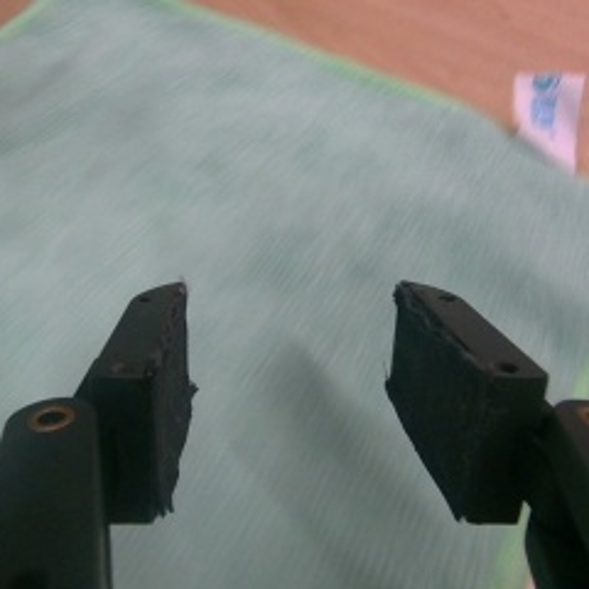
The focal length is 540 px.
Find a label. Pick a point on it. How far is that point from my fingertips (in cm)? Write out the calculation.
Where the fingertips would meet: at (289, 325), depth ≈ 11.2 cm
Label: at (548, 114), depth ≈ 18.9 cm
Forward = object depth - fingertip depth = 18.9 - 11.2 = 7.7 cm
Right of the fingertips ≈ 9.9 cm
Down from the fingertips ≈ -7.1 cm
Straight-line distance = √(forward² + right² + down²) = √(7.7² + 9.9² + (-7.1)²) = 14.4 cm
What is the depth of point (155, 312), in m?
0.092
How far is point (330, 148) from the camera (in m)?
0.183
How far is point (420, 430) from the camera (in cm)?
8.7
